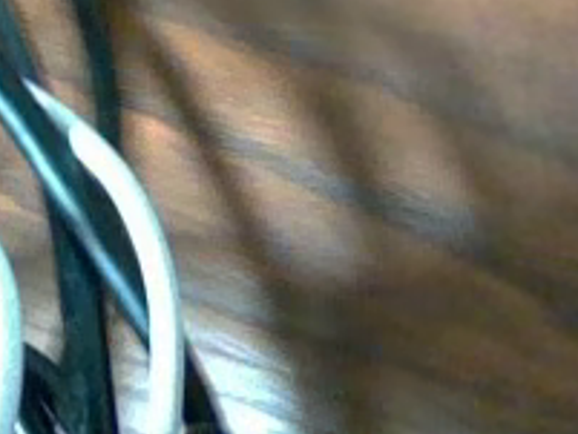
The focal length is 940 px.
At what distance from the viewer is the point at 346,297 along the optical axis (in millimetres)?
125

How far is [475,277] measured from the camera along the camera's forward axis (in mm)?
120

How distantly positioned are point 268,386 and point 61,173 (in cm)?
4.1

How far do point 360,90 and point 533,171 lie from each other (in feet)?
0.076

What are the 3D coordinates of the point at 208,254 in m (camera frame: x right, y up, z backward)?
(-0.012, -0.005, -0.130)

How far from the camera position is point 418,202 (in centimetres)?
12.2

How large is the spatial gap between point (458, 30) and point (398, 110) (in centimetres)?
1.2

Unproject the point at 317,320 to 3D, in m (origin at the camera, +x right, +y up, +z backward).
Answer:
(0.003, -0.014, -0.126)

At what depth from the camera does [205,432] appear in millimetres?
129

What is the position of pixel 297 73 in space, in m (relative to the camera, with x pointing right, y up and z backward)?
(0.001, 0.019, -0.127)

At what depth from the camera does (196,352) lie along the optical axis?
13.1cm

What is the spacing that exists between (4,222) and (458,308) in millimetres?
67

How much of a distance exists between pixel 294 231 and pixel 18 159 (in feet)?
0.147

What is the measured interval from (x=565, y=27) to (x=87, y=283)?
64 millimetres

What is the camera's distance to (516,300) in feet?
0.389

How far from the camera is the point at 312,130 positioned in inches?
4.98

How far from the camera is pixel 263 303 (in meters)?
0.128

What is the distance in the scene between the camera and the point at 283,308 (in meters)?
0.127
